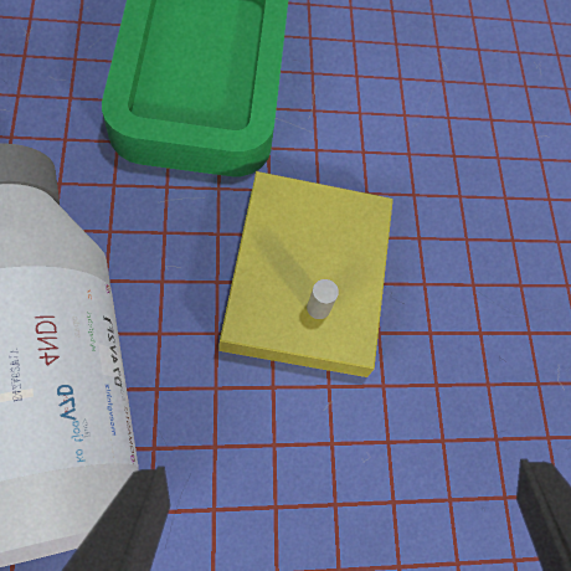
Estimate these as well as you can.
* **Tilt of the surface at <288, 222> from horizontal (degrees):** 0 deg
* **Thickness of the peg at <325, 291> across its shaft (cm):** 0.8 centimetres
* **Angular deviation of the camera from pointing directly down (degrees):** 23 deg
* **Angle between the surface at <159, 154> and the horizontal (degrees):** 90 deg
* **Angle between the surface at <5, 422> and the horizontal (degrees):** 1 deg
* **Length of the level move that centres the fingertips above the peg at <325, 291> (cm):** 6.5 centimetres
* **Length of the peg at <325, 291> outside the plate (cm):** 1.5 centimetres
